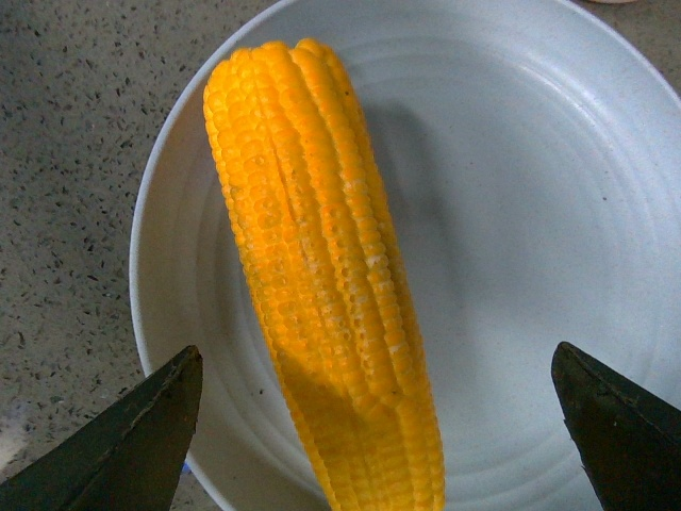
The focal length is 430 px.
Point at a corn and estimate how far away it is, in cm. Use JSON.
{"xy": [303, 192], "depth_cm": 11.9}
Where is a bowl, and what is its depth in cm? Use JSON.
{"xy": [526, 130], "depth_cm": 18.6}
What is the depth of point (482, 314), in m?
0.171
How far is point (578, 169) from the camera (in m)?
0.186
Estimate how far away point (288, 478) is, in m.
0.147
